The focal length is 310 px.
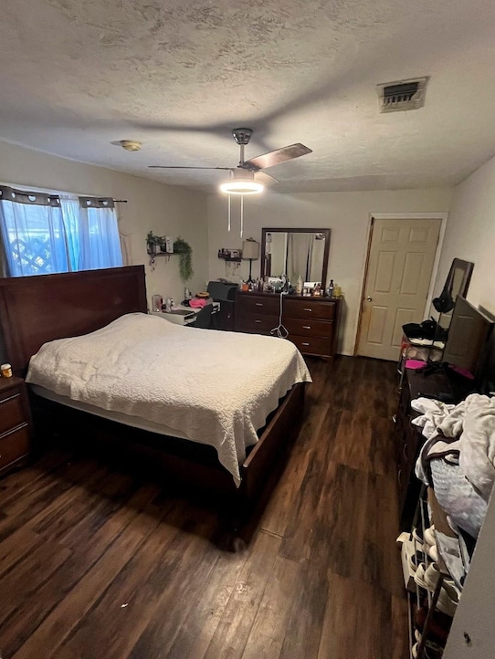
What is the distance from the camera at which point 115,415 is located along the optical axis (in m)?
2.15

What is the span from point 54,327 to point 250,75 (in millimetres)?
2471

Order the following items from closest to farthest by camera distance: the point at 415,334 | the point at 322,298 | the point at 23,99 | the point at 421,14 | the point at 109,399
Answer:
the point at 421,14
the point at 23,99
the point at 109,399
the point at 415,334
the point at 322,298

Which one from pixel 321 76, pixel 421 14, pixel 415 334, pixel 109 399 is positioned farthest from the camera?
pixel 415 334

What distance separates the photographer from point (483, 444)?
39.6 inches

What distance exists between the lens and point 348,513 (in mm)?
1990

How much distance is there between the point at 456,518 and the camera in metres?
1.02

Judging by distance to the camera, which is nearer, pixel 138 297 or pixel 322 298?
pixel 138 297

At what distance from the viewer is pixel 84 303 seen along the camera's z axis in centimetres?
298

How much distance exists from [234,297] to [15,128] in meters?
3.20

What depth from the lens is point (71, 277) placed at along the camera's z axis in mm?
2830

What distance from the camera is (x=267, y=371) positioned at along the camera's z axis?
233cm

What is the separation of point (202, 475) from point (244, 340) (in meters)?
1.36

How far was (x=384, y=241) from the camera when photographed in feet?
13.9

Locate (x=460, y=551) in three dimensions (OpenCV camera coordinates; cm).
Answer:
(69, 72, 99)

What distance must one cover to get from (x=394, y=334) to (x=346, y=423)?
201cm

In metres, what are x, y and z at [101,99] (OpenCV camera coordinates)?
(-0.73, -1.15, 1.55)

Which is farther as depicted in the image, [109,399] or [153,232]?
[153,232]

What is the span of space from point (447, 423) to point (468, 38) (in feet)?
4.61

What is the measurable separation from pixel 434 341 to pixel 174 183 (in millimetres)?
3515

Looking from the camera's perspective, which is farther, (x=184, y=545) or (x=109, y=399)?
(x=109, y=399)

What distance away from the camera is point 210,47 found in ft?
3.75

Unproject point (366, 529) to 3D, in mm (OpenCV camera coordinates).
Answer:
(731, 1236, 1877)
